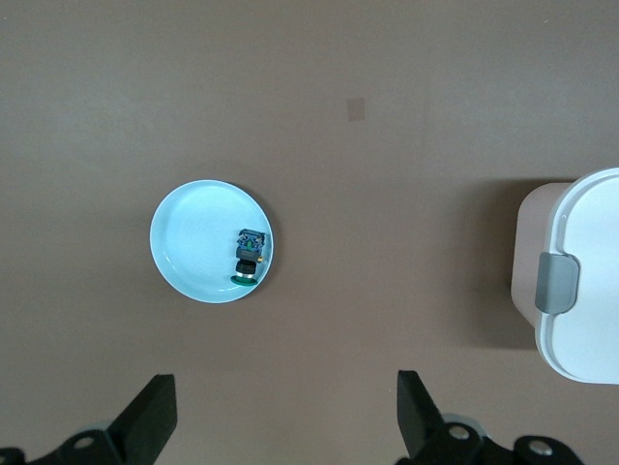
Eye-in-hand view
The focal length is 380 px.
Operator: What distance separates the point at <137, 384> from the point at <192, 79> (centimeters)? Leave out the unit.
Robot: 49.3
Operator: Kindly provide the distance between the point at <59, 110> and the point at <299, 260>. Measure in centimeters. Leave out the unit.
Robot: 41.4
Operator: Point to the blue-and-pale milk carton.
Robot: Not in this picture.
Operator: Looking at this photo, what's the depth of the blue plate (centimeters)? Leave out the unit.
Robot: 56.8
